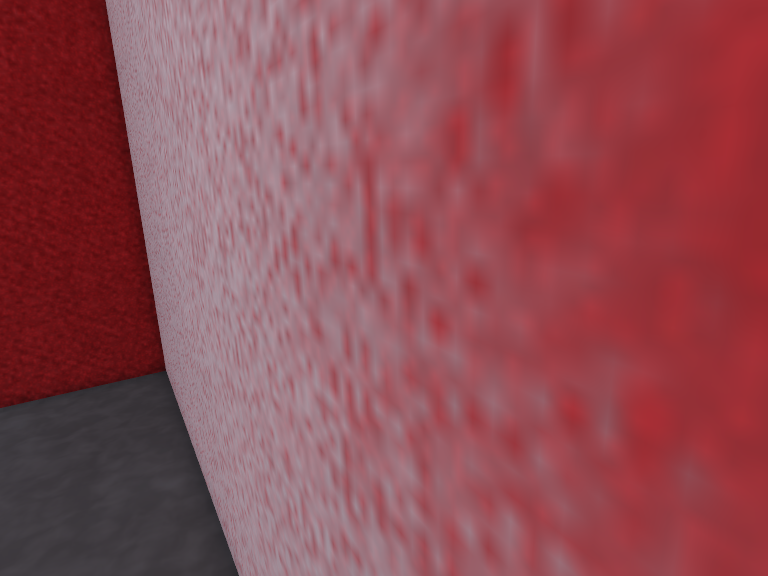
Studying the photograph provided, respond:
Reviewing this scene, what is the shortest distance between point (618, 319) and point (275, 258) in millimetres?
201

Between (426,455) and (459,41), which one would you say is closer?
(459,41)

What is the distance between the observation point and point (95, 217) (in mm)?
1086

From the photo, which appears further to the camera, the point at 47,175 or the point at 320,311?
the point at 47,175

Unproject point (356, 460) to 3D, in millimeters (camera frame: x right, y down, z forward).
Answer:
(-12, 76, 201)

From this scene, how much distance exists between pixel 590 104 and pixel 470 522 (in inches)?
4.54

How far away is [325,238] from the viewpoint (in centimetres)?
19.2

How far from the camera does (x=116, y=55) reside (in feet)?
3.258

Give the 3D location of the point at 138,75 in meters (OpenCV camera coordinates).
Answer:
(-0.372, -0.322, 0.691)

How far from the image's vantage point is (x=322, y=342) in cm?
21.4

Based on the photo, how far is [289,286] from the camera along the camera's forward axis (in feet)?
0.793

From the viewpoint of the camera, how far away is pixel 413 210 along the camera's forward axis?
0.134m

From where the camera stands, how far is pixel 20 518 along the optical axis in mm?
719

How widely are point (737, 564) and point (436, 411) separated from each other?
0.079m

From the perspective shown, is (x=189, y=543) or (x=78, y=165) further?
(x=78, y=165)

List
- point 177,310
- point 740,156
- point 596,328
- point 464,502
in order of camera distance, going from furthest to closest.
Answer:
point 177,310 > point 464,502 > point 596,328 > point 740,156

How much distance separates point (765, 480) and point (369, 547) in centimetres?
17.3

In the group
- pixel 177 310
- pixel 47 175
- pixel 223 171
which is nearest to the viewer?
pixel 223 171

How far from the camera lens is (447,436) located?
0.138 m

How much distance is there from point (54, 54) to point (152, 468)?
0.896 metres

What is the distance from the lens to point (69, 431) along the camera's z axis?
960 millimetres

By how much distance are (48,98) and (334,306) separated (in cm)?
115.1

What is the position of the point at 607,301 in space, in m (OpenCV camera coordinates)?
(0.042, 0.003, 0.085)
